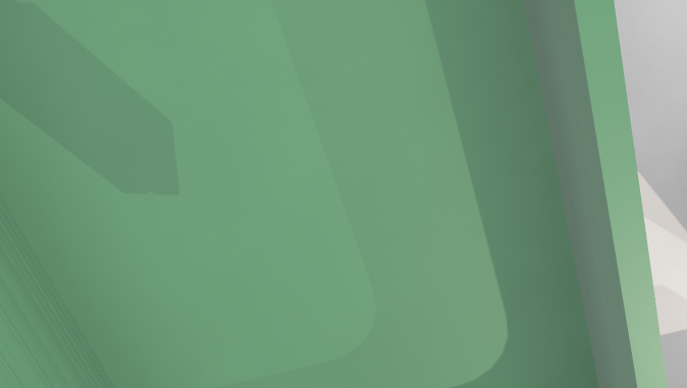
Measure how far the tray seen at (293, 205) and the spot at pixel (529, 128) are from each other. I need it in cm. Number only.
7.5
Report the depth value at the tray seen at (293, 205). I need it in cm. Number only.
17.3
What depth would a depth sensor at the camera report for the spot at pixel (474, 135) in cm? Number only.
16.0
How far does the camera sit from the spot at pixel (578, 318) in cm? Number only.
17.9
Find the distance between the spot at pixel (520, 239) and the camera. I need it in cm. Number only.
17.1
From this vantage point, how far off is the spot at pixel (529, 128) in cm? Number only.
15.8
